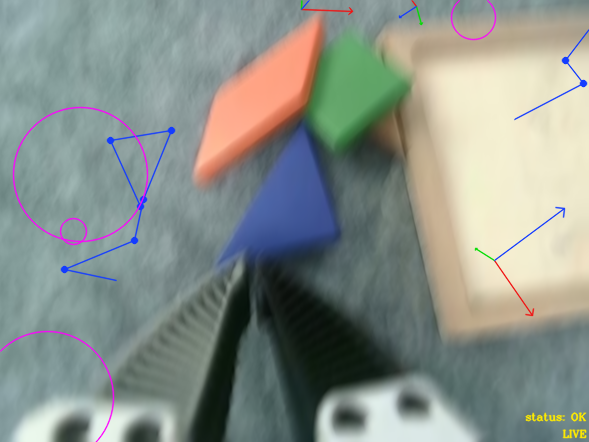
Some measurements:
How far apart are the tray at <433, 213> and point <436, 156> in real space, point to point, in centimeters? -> 2.4 centimeters
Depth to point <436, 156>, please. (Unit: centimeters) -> 16.1 centimeters
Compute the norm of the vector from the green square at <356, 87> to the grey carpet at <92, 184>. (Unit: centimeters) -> 10.2 centimeters
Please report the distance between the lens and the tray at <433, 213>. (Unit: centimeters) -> 15.3 centimeters
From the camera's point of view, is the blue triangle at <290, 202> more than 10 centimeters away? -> yes
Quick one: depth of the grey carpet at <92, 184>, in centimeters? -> 15.4 centimeters
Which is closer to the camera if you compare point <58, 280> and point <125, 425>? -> point <125, 425>
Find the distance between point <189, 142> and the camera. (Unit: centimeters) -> 16.0 centimeters
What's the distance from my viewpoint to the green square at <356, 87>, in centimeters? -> 14.7 centimeters
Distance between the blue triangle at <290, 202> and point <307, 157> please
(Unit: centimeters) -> 1.8 centimeters
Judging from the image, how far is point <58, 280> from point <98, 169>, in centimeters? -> 4.2 centimeters
